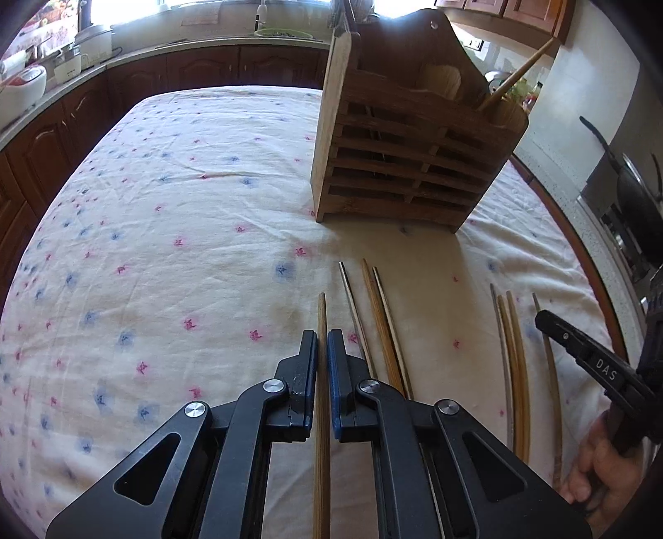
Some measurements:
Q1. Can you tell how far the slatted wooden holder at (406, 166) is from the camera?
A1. About 15.8 cm from the camera.

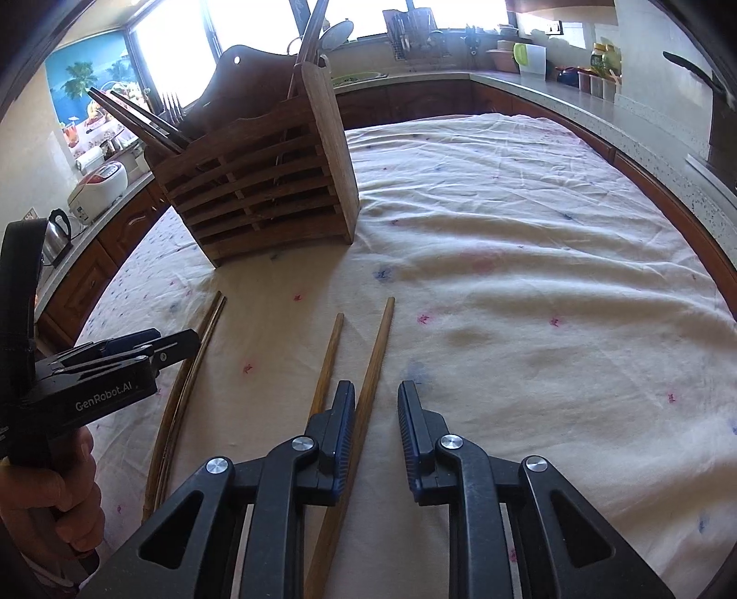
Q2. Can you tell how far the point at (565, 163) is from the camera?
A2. About 24.7 cm from the camera.

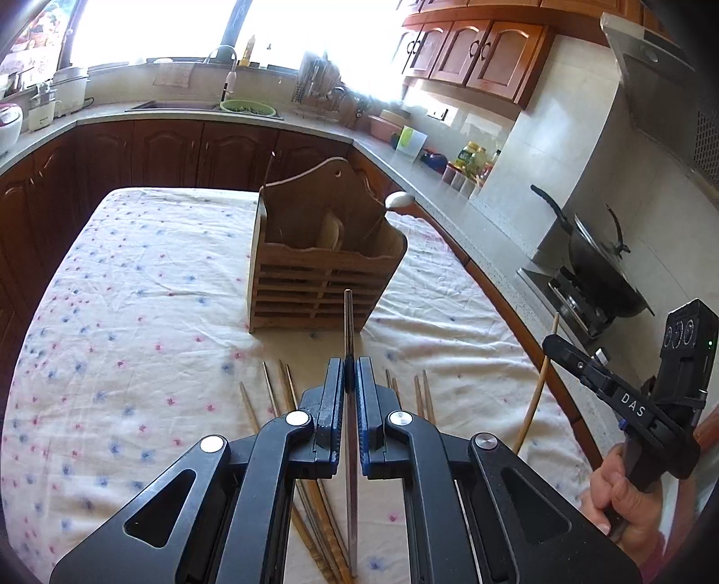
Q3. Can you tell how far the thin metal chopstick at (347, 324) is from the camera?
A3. About 14.1 cm from the camera.

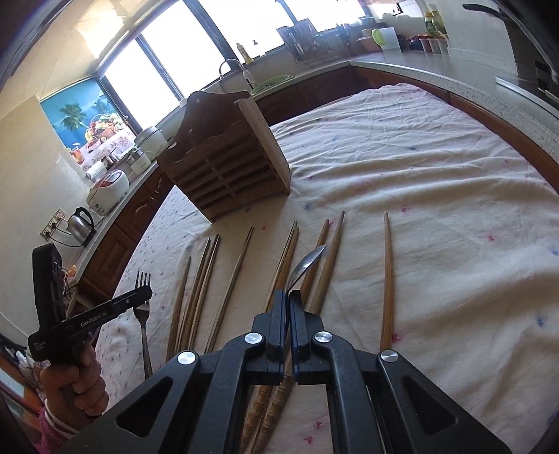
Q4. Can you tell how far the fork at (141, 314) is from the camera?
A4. About 20.5 cm from the camera.

